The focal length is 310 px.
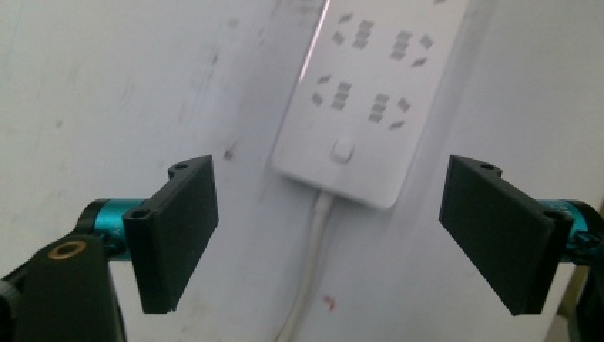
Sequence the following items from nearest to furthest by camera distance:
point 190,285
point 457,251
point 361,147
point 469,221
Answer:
point 469,221
point 361,147
point 457,251
point 190,285

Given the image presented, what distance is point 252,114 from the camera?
0.783 feet

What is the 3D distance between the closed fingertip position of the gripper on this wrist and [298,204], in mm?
122

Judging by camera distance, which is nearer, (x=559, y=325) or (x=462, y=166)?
(x=462, y=166)

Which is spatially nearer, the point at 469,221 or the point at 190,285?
the point at 469,221

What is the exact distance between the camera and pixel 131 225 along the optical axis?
68 millimetres

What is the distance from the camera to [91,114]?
25.8cm

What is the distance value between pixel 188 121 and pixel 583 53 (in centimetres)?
29.0

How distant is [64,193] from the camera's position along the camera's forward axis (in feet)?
0.851

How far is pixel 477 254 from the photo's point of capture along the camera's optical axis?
0.089 metres

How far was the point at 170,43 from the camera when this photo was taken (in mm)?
251

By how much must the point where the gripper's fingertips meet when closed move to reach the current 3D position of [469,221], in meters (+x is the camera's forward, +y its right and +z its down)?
(-0.020, 0.040, 0.009)

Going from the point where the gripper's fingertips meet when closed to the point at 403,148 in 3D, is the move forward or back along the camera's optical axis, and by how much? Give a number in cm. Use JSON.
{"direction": "forward", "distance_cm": 8.2}

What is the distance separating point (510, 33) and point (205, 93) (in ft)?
0.756

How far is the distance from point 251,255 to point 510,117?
8.43 inches

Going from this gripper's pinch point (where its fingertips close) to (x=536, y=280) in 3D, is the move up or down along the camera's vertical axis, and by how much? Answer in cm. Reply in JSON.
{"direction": "down", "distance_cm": 1.8}

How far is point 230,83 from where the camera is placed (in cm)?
24.3

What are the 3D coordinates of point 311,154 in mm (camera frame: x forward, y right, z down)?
(201, 7, -10)

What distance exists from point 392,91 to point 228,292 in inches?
7.47

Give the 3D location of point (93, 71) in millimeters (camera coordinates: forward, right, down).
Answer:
(259, -176, -83)

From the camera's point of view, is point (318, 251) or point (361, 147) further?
point (318, 251)

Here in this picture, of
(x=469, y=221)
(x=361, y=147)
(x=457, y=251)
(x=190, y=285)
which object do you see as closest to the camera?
(x=469, y=221)

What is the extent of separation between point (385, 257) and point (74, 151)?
0.877ft

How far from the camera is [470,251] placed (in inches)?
3.63

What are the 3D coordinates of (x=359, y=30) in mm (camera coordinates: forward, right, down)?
(205, 39, -93)

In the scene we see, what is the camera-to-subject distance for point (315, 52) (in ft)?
0.680

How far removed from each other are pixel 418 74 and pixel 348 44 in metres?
0.050
